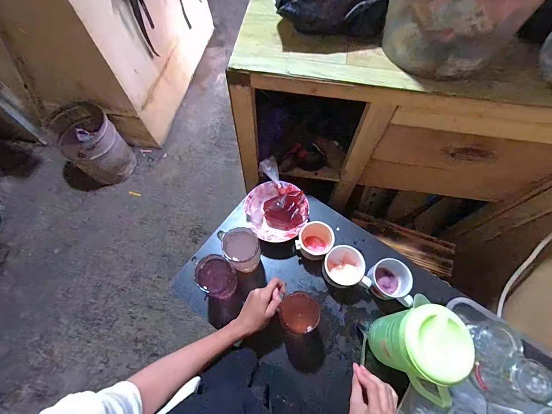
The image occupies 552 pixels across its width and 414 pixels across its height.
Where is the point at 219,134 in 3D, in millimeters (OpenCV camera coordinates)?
(-340, -433, 1696)

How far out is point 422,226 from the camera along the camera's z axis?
1.018m

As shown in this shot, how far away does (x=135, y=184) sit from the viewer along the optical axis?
156.4cm

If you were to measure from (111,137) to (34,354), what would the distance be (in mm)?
1013

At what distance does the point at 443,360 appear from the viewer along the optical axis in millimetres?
408

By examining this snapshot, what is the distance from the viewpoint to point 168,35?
1590mm

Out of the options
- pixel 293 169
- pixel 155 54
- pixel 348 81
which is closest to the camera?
pixel 348 81

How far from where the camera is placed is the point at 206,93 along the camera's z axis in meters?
1.862

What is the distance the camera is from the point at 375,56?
1.801 ft

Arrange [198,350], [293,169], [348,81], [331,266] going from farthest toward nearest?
[293,169] → [331,266] → [348,81] → [198,350]

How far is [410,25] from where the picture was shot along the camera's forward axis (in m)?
0.471

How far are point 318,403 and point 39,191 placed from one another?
1.663 m

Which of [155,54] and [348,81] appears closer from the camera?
[348,81]

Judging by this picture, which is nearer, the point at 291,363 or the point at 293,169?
the point at 291,363

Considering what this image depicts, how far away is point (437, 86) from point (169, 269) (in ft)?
4.190

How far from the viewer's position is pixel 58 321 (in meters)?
1.243

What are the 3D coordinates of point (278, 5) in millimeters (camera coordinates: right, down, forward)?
(5, -361, 510)

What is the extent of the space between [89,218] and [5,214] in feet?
1.182

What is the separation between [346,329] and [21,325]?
1467 mm

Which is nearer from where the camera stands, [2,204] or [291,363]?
[291,363]

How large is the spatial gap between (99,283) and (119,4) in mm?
1249

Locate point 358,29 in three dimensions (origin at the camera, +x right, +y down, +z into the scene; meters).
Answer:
(0.156, -0.336, 0.538)

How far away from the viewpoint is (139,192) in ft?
5.082
